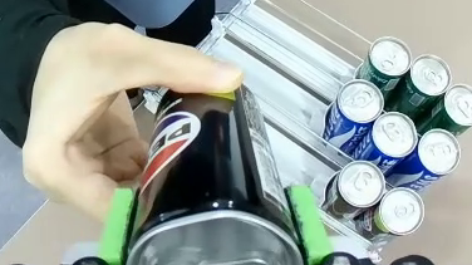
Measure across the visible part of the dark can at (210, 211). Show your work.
Real size ≈ 4.4 cm
Opposite edges: (134, 215), (288, 207)
Size in pixels = √((288 - 134)² + (215 - 207)²) = 154 px
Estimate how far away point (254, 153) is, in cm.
14.3
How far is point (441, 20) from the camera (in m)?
0.677
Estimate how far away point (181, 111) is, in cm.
17.8
